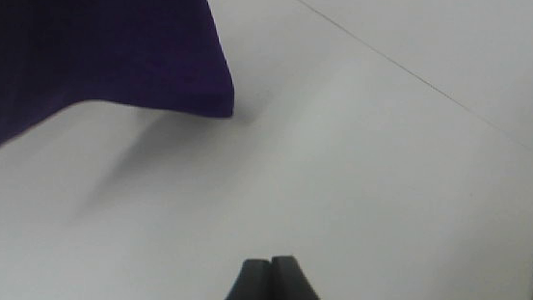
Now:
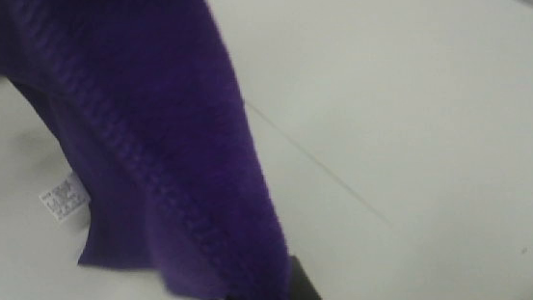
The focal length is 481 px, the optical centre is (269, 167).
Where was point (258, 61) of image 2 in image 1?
out of view
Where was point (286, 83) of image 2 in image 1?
out of view
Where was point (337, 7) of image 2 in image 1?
out of view
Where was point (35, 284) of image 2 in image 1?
[177, 176]
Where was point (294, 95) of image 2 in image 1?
[368, 4]
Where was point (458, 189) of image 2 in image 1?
out of view
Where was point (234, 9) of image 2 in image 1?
out of view
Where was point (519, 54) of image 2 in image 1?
out of view
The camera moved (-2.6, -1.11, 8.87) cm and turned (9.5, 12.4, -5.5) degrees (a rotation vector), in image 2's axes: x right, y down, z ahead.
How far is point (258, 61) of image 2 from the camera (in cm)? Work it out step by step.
Same point in image 1: out of view, so can't triangulate
Depth ≈ 53.9 cm
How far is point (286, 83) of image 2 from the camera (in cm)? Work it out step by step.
Same point in image 1: out of view, so can't triangulate
Depth ≈ 53.3 cm
